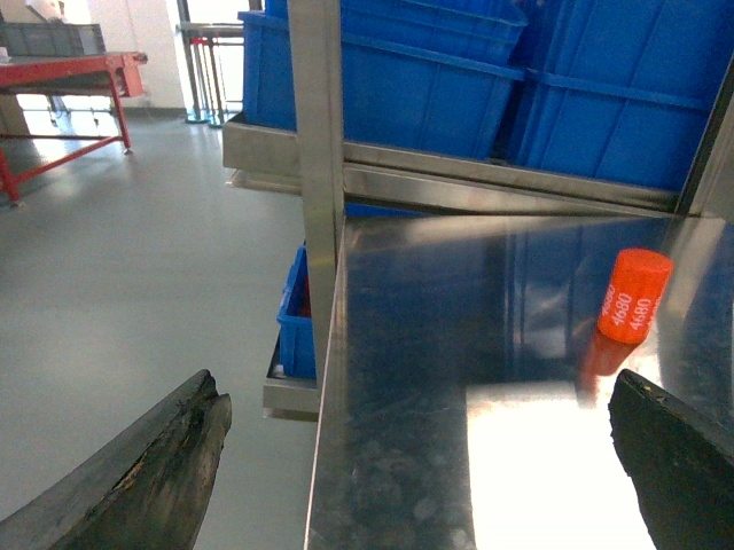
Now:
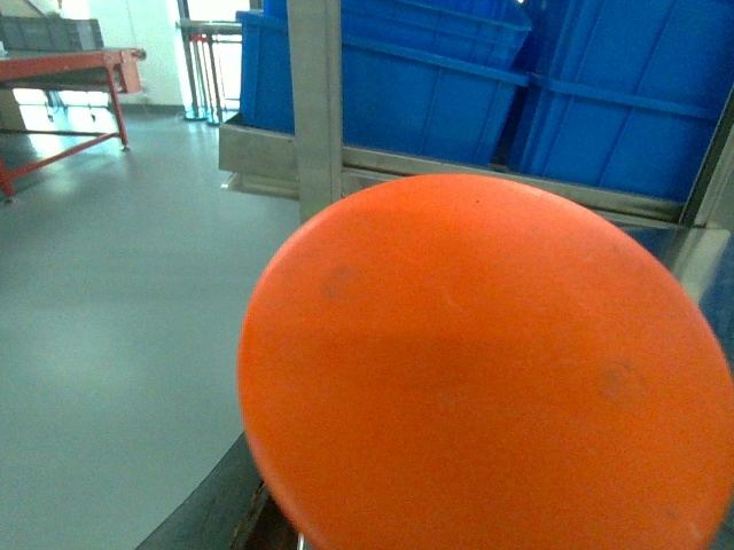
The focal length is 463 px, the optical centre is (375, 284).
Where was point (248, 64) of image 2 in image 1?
[250, 64]
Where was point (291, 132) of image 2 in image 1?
[293, 129]
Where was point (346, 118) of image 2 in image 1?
[347, 115]
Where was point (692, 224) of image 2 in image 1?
[687, 213]
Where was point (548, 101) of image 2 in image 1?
[544, 94]
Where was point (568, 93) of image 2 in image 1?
[563, 86]
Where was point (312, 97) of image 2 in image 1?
[313, 95]
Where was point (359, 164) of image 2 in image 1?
[360, 159]
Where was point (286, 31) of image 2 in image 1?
[286, 31]
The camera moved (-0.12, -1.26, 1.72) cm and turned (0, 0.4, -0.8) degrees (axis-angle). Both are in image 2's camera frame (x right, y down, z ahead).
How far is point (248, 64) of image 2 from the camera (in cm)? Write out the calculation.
Same point in image 1: (250, 64)
Lens distortion: small
With the camera's turn undone = (250, 64) rotated by (0, -0.4, 0.8) degrees = (250, 62)
Shift in x = 250 - 248 = 2 px, too small to triangulate
Depth by eye ≈ 71.4 cm
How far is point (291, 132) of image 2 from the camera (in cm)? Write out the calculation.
Same point in image 1: (293, 129)
Lens distortion: small
With the camera's turn undone = (293, 129) rotated by (0, -0.4, 0.8) degrees = (292, 128)
Shift in y = 128 - 132 = -4 px, too small to triangulate
Depth by eye ≈ 76.1 cm
